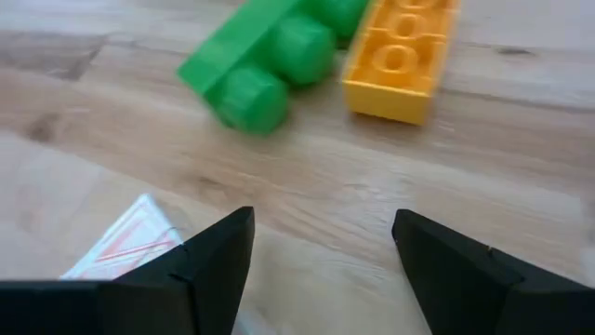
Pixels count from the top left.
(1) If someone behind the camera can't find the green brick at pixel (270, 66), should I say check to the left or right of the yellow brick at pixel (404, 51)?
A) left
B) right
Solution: A)
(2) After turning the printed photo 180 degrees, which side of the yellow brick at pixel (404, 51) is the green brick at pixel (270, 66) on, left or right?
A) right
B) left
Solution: A)
